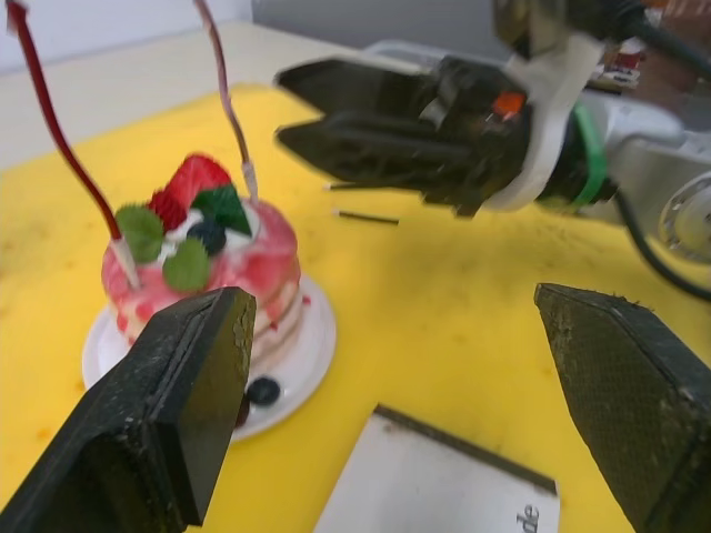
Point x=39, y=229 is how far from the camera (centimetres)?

about 30.9 cm

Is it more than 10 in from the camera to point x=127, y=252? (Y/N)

N

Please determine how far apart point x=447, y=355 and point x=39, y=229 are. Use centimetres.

about 29.3 cm

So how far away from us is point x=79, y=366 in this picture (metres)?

about 0.223 m

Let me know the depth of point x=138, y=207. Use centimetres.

about 17.7 cm

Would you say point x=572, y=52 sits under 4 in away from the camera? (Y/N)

N

